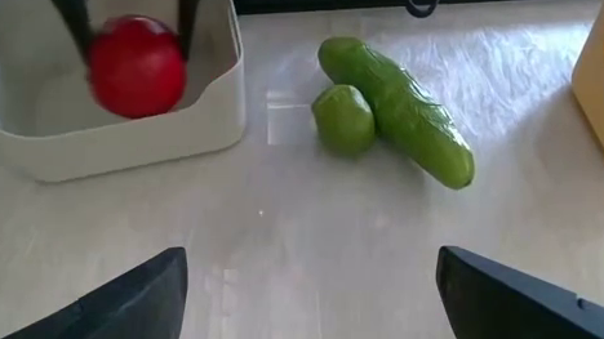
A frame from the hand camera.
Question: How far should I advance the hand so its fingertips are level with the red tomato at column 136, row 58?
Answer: around 184 mm

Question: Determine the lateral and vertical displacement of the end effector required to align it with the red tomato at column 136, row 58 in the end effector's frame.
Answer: left 102 mm, then up 42 mm

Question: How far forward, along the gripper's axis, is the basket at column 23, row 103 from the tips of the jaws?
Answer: around 278 mm

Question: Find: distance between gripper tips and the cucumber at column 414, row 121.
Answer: around 217 mm

